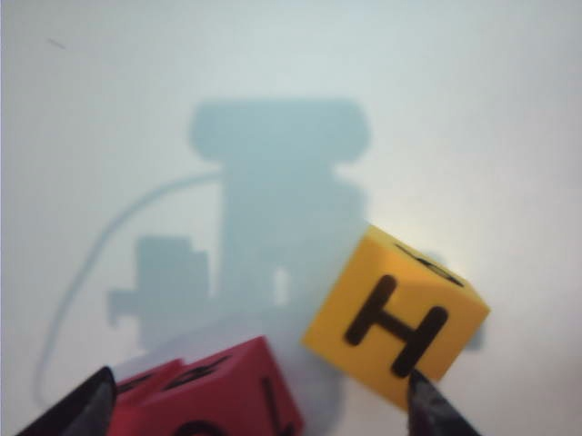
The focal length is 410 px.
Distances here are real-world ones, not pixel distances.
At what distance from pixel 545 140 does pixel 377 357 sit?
112 millimetres

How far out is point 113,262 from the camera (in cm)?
22.7

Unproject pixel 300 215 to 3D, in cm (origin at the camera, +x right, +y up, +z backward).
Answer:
(0.1, 0.2, -19.9)

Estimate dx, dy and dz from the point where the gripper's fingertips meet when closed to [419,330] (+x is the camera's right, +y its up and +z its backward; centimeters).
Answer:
(5.1, -0.1, -4.9)

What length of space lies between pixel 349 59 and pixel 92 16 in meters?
0.13

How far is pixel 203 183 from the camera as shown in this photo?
0.21 m

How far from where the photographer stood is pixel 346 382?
0.668 ft

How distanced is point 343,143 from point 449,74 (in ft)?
0.17

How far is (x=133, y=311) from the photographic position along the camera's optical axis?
0.748 ft

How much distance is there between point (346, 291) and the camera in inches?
5.86

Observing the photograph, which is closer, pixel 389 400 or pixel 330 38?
pixel 389 400

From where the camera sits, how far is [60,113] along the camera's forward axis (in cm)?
22.2

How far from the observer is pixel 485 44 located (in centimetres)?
17.0

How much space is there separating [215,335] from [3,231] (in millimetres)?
142

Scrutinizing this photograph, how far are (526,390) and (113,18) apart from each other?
0.26 meters

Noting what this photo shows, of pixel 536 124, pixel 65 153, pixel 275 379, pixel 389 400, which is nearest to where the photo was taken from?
pixel 389 400

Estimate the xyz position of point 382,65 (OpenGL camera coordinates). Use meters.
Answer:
(0.036, 0.067, -0.181)

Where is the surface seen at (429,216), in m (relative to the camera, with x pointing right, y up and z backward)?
(0.059, 0.001, -0.185)

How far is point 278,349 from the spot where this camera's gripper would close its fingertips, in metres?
0.12

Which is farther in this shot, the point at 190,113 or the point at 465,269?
the point at 190,113

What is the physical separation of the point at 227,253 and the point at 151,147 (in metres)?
0.07

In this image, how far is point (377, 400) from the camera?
201 millimetres

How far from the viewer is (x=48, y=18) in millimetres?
215

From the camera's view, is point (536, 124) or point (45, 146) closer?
point (536, 124)

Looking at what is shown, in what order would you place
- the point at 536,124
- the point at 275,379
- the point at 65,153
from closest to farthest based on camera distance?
the point at 536,124 < the point at 275,379 < the point at 65,153

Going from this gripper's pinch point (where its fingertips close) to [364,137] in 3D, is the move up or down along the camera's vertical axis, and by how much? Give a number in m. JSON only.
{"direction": "up", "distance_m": 0.075}

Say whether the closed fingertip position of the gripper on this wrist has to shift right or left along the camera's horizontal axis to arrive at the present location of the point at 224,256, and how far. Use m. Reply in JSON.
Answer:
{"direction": "left", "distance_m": 0.029}
